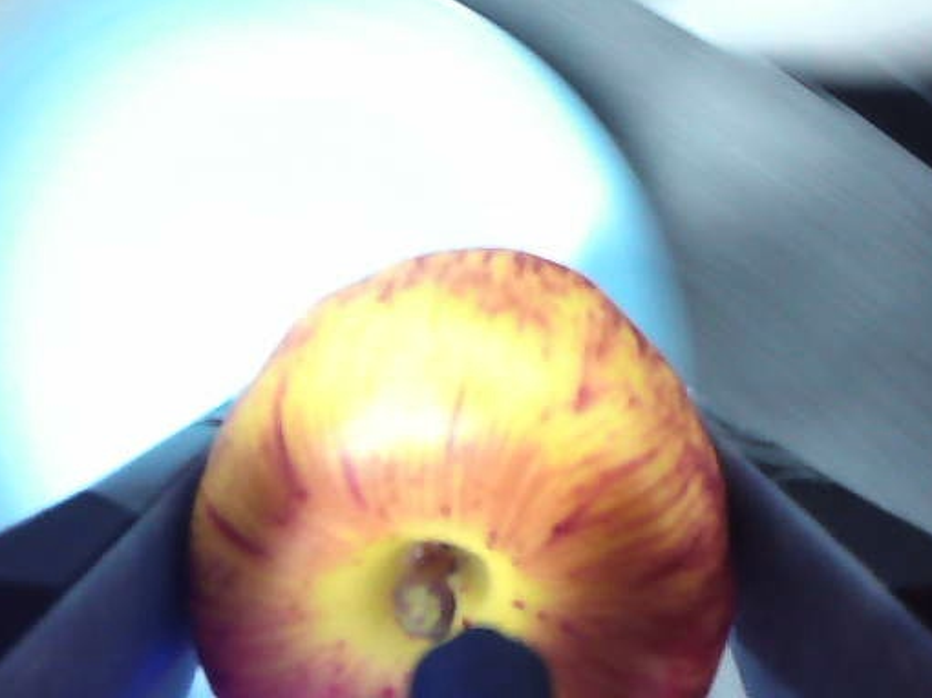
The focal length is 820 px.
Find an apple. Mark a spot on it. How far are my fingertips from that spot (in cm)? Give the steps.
Where the fingertips would meet: pixel (466, 416), depth ≈ 13.4 cm
Apple: pixel (463, 450), depth ≈ 7.6 cm
Forward = object depth - fingertip depth = 7.6 - 13.4 = -5.8 cm
Right of the fingertips ≈ 0.0 cm
Down from the fingertips ≈ -0.8 cm
Total distance = √(forward² + right² + down²) = √((-5.8)² + 0.0² + (-0.8)²) = 5.9 cm
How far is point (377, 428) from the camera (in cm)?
7.7
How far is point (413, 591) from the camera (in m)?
0.09
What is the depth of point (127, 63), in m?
0.22
